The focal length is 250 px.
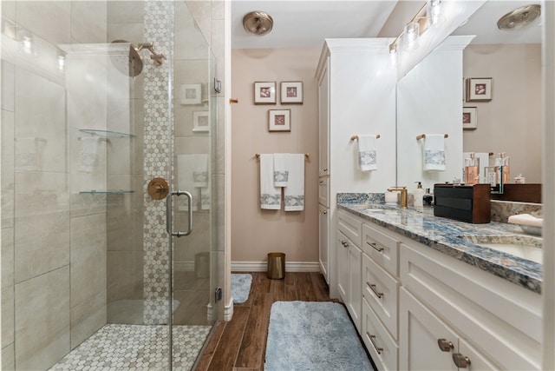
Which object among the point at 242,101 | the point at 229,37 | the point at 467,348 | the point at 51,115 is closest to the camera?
the point at 467,348

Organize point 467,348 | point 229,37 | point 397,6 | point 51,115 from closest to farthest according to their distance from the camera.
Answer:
point 467,348 → point 51,115 → point 229,37 → point 397,6

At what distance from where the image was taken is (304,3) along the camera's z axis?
90.6 inches

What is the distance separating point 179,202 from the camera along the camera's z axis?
1.42 m

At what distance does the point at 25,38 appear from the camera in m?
1.11

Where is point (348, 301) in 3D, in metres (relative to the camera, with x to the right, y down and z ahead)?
(0.51, 0.84, 1.81)

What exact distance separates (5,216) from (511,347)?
176 cm

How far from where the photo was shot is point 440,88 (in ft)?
5.61

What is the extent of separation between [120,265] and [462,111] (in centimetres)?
234

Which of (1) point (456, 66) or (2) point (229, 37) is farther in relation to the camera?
(2) point (229, 37)

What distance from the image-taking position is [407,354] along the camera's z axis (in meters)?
0.96

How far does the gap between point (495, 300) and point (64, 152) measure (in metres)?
1.91

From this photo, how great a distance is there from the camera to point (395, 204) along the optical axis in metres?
2.09

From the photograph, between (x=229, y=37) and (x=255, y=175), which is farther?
(x=255, y=175)

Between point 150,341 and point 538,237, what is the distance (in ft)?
6.27

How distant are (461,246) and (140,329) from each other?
176cm

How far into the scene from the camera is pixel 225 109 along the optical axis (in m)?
1.84

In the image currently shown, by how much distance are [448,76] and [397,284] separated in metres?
1.39

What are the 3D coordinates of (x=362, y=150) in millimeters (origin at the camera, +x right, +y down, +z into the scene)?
(733, -301, 2158)

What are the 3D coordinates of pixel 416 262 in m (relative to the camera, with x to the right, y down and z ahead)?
(0.50, 0.28, 0.90)

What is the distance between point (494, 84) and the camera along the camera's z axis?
126cm

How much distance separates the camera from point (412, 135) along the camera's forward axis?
2.04 meters
